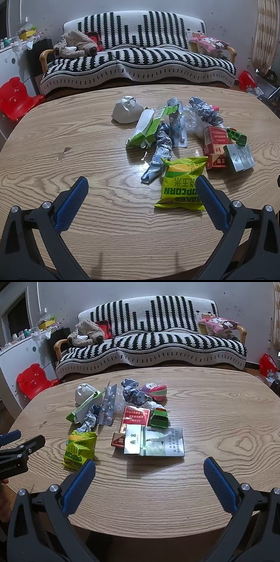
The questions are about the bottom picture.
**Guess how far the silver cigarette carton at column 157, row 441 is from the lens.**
22.4 centimeters or so.

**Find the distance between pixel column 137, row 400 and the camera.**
About 27.6 centimeters from the camera.

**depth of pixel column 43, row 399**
That's 50.3 centimeters.

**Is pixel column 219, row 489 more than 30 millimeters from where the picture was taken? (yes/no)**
yes

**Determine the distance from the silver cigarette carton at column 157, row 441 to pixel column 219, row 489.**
15.4 centimeters or so.

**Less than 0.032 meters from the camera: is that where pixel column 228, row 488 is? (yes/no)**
no

